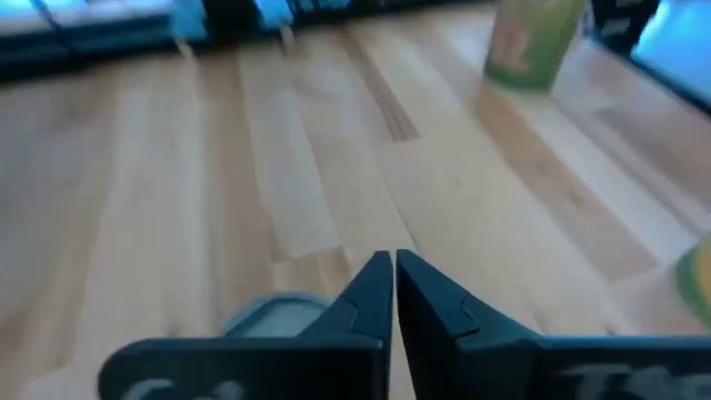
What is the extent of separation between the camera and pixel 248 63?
367 millimetres

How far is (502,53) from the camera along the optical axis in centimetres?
31.0

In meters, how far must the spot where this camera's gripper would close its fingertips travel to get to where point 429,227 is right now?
0.13

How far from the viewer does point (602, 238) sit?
0.22 metres

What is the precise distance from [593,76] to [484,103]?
11.9 centimetres

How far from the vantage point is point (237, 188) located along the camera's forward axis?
0.850ft

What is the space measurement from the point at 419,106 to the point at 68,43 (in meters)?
0.37

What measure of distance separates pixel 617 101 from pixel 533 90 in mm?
71

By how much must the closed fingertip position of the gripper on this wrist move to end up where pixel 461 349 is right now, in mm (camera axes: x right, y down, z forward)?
(6, 4, -54)

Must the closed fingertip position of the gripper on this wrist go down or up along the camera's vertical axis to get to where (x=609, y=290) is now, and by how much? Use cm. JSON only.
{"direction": "down", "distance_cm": 3.0}

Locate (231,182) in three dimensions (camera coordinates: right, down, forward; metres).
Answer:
(-0.093, -0.015, 0.262)

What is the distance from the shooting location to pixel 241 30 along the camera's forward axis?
0.38 meters

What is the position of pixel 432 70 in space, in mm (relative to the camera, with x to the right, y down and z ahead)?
(72, -130, 350)

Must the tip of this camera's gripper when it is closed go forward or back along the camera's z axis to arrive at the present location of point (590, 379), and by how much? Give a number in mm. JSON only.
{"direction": "back", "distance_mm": 74}

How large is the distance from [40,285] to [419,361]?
0.24m

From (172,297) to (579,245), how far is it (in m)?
0.24

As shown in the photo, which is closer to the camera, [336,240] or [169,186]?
[336,240]

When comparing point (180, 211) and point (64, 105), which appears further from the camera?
point (64, 105)

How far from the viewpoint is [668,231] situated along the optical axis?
0.23 m

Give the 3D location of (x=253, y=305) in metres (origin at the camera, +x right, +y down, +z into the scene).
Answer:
(-0.059, 0.057, 0.201)

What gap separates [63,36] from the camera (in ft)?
1.24

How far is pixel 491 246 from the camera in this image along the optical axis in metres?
0.22

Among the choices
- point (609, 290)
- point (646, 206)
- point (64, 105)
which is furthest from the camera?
point (64, 105)

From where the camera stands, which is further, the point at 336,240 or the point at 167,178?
the point at 167,178

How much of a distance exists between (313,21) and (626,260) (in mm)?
373

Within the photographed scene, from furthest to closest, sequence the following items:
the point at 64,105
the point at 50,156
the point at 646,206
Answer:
1. the point at 64,105
2. the point at 50,156
3. the point at 646,206

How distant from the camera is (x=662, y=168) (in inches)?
10.20
